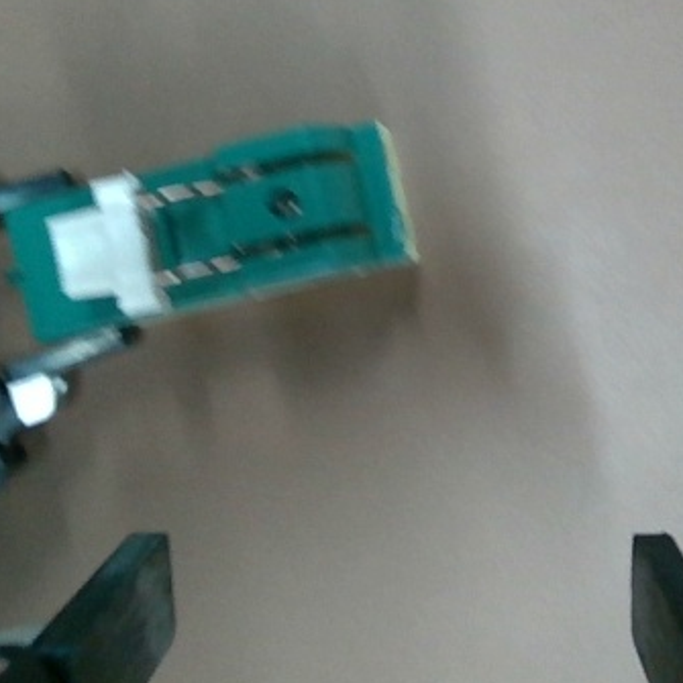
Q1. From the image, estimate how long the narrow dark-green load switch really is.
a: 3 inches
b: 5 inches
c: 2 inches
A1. b: 5 inches

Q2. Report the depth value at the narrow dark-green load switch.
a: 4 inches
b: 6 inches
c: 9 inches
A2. c: 9 inches

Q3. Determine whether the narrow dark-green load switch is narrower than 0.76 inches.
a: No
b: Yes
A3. a: No

